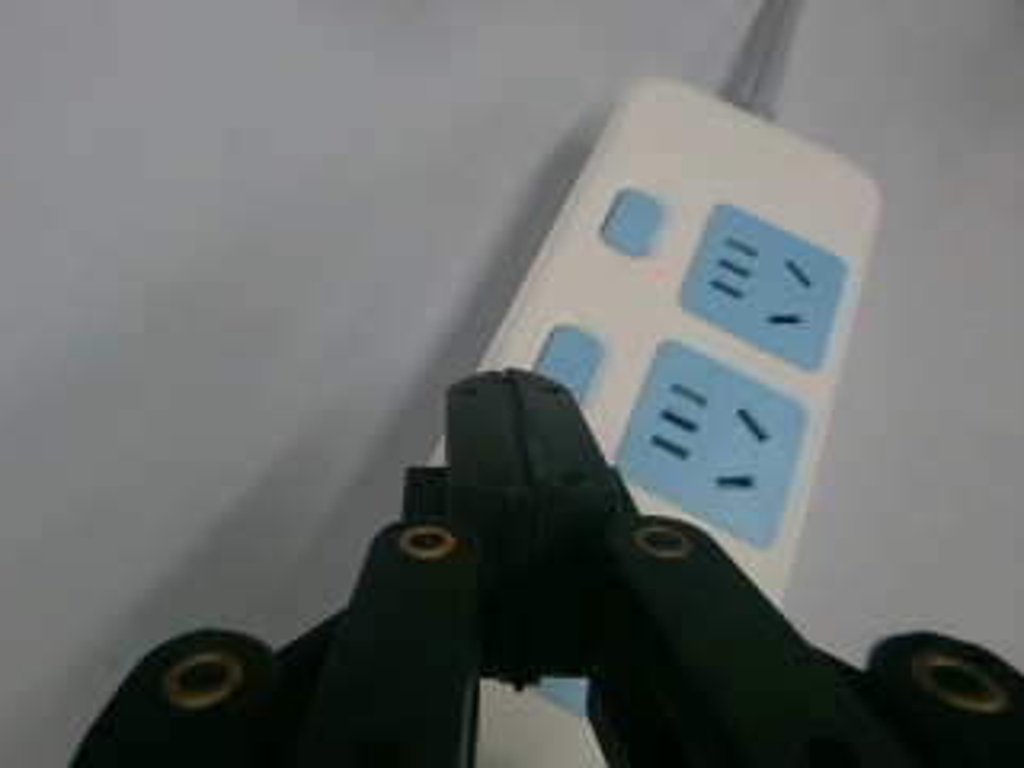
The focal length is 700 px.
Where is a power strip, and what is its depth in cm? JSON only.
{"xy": [686, 305], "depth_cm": 15.3}
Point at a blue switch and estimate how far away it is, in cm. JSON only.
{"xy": [635, 219], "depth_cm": 16.1}
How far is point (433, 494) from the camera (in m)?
0.09
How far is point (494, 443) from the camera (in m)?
0.09
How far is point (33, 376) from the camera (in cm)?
15.8
